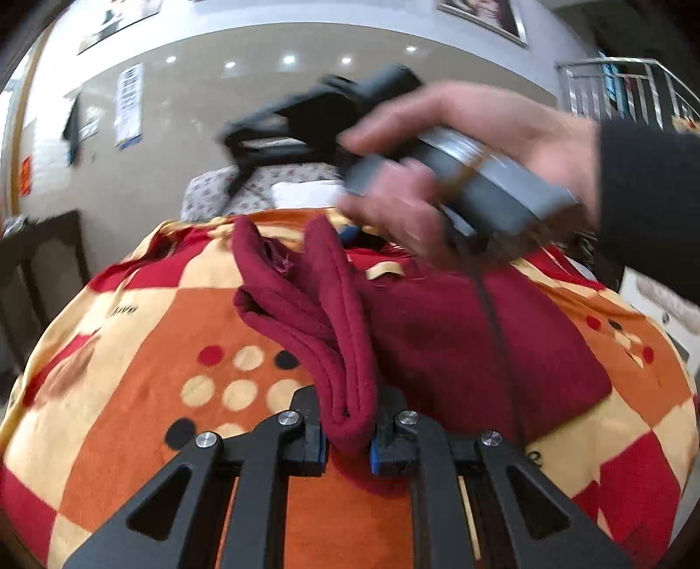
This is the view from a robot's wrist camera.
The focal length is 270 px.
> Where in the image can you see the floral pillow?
[206, 195]
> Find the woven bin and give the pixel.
I can't answer that: there isn't a woven bin in the photo.
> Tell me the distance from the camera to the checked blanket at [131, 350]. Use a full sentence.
The checked blanket at [131, 350] lies at roughly 22.2 centimeters from the camera.
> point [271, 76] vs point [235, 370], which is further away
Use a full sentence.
Of point [271, 76] and point [235, 370], the camera is farther from point [271, 76].
